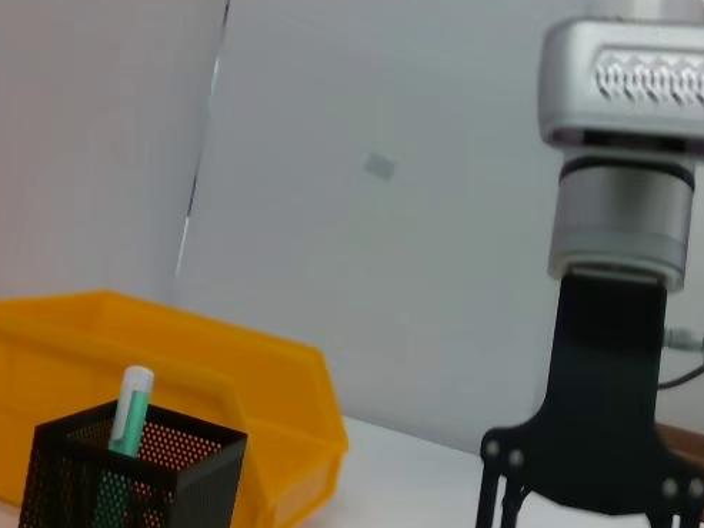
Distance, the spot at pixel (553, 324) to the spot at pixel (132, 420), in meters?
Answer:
approximately 0.569 meters
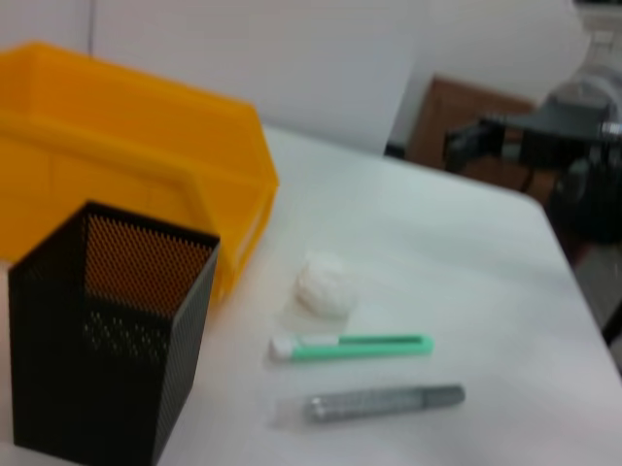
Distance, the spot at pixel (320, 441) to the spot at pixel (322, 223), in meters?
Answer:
approximately 0.277 meters
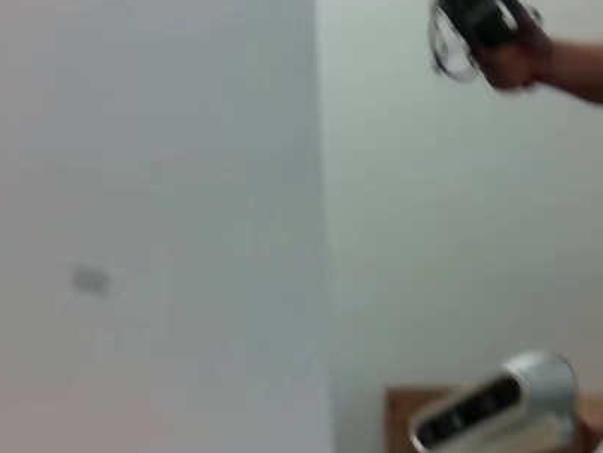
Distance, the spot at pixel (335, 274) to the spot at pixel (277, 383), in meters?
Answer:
approximately 2.135 meters
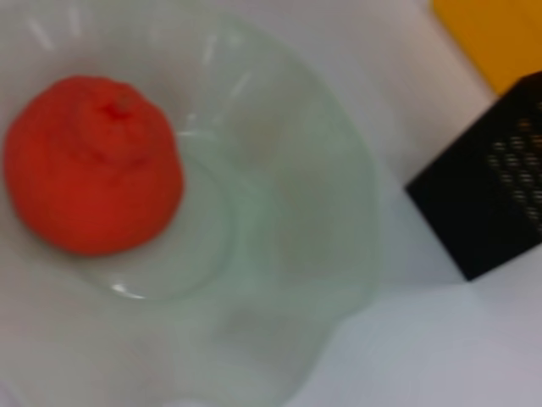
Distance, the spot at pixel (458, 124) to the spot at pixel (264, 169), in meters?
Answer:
approximately 0.173 meters
